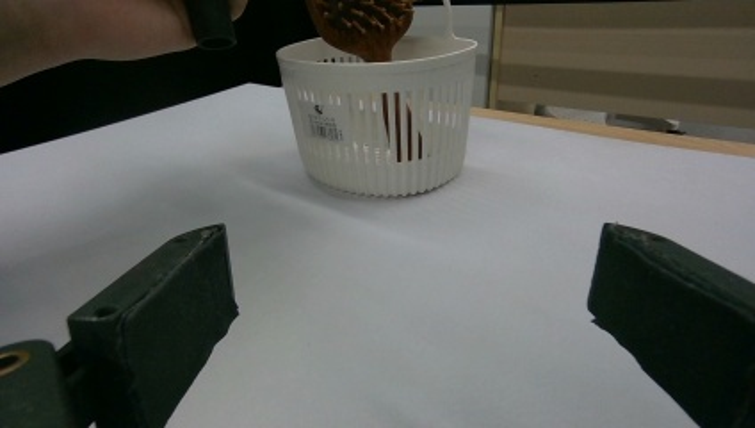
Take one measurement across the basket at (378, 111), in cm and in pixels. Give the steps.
Physical size ≈ 13.9 cm
Edge pixels: (296, 135), (471, 86)
Apparent size = √((471 − 296)² + (135 − 86)²) = 182 px
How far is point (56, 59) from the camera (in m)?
0.224
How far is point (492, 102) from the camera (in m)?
1.494
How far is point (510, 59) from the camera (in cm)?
139.0
